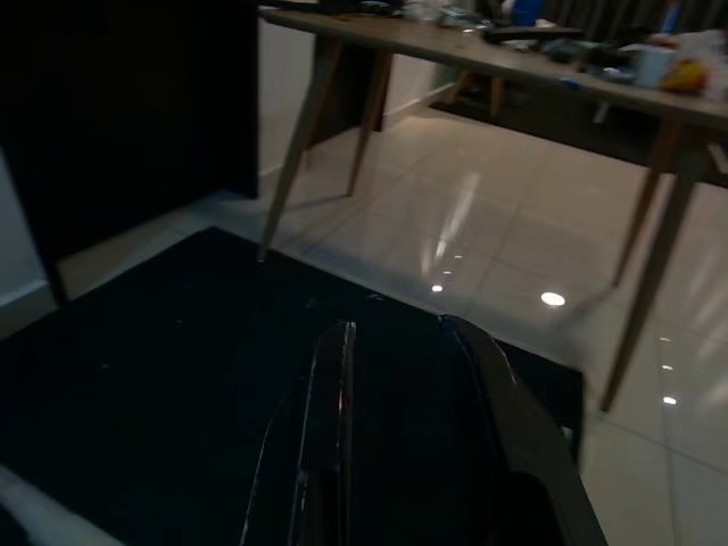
1. distance camera the spot at (331, 67)
116.0 cm.
2. Let me know the depth of the spot at (658, 66).
89.9 cm.
3. Hey, which is nearer the camera, the spot at (61, 497) or the spot at (461, 358)?
The spot at (461, 358).
4. How far do you reckon the spot at (331, 67) is from the spot at (59, 290)?
86.9 cm.
